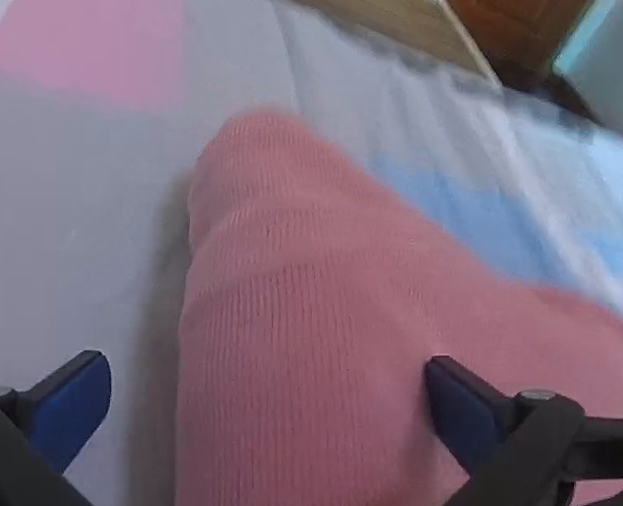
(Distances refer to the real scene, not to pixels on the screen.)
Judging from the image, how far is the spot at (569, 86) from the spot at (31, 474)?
3859 millimetres

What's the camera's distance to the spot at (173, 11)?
328 millimetres

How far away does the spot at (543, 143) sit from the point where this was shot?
411 millimetres

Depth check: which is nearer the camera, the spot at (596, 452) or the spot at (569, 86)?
the spot at (596, 452)

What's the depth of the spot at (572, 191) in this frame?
382 millimetres

